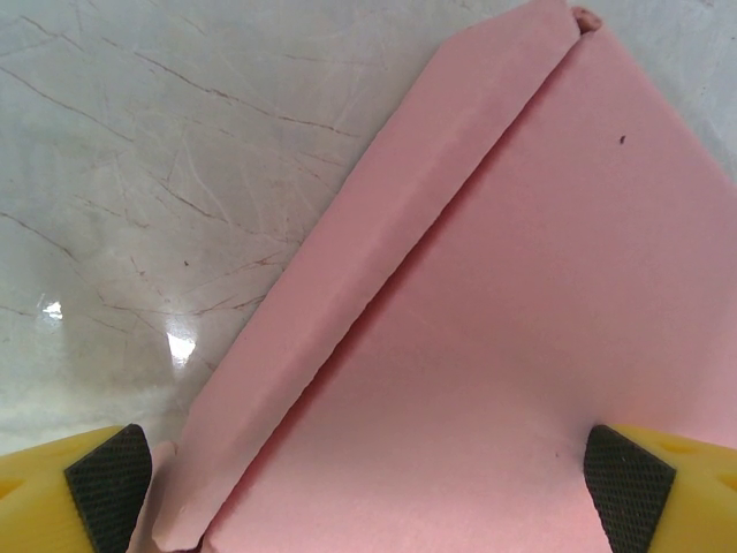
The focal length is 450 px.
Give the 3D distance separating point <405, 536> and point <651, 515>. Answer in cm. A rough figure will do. 4 cm
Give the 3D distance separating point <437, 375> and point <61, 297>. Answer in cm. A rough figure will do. 8 cm
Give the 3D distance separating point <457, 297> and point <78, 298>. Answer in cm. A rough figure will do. 8 cm
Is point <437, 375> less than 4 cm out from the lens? no
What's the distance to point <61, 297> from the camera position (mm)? 95 mm
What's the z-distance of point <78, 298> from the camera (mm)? 96 mm
